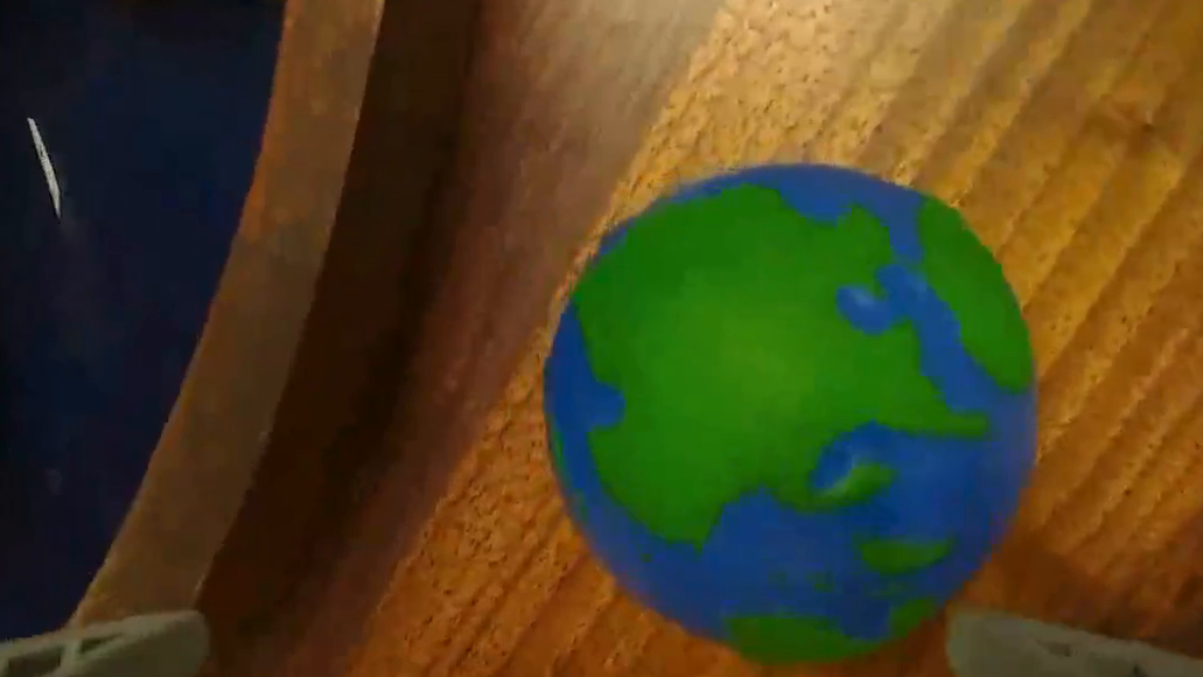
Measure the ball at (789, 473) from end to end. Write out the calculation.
Actual size ≈ 5.9 cm
Endpoints: (789, 165), (789, 662)
Size in pixels = 662 - 165 = 497 px
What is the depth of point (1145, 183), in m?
0.169
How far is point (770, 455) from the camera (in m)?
0.121
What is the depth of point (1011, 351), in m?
0.129
